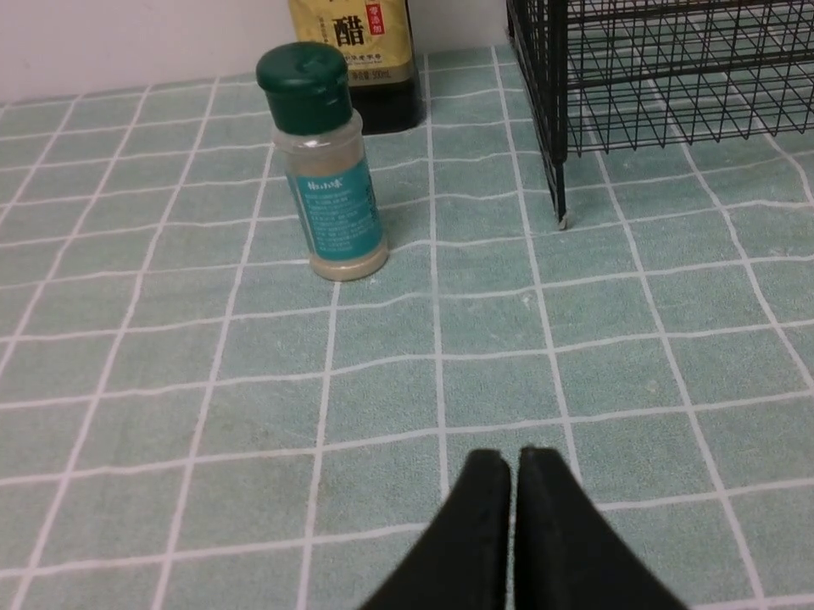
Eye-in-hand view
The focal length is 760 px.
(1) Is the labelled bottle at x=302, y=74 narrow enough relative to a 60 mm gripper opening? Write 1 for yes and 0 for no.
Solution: 1
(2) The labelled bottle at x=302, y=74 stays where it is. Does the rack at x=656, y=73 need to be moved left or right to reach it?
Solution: Left
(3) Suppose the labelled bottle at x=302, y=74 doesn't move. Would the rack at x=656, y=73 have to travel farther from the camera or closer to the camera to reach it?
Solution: Closer
